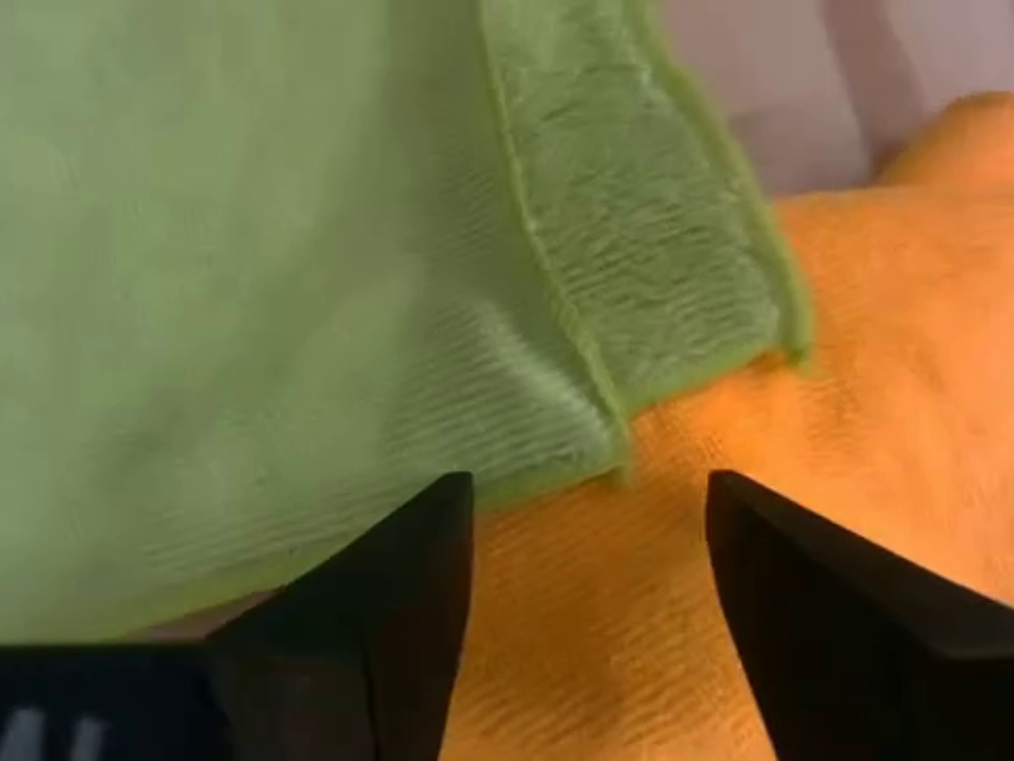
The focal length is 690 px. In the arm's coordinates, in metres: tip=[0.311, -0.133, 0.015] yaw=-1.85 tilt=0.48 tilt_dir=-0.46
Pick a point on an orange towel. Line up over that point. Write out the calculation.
Orange towel: pixel (983, 430)
Going straight down, the gripper lands at: (595, 497)
Offset right in the image ≈ 0.076 m
Offset up in the image ≈ 0.011 m
Image right, in the arm's axes = (cos(yaw), sin(yaw)) = (cos(-1.85), sin(-1.85)) = (-0.276, -0.961)
Image up, in the arm's axes = (-sin(yaw), cos(yaw)) = (0.961, -0.276)
Move = offset right * image right + offset up * image up = 0.076 * (-0.276, -0.961) + 0.011 * (0.961, -0.276) = (-0.010, -0.076) m
New position = tip + move = (0.311, -0.133) + (-0.010, -0.076) = (0.301, -0.209) m
Length of the move = sqrt((-0.010)^2 + (-0.076)^2) = 0.077 m
Already lined up (within 0.02 m)? 0.077 >= 0.02, so no
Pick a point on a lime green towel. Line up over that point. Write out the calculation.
Lime green towel: pixel (298, 254)
Going straight down, the gripper lands at: (595, 497)
Offset right in the image ≈ -0.055 m
Offset up in the image ≈ 0.046 m
Image right, in the arm's axes = (cos(yaw), sin(yaw)) = (cos(-1.85), sin(-1.85)) = (-0.276, -0.961)
Image up, in the arm's axes = (-sin(yaw), cos(yaw)) = (0.961, -0.276)
Move = offset right * image right + offset up * image up = -0.055 * (-0.276, -0.961) + 0.046 * (0.961, -0.276) = (0.059, 0.040) m
New position = tip + move = (0.311, -0.133) + (0.059, 0.040) = (0.370, -0.093) m
Length of the move = sqrt(0.059^2 + 0.040^2) = 0.071 m
Already lined up (within 0.02 m)? 0.071 >= 0.02, so no
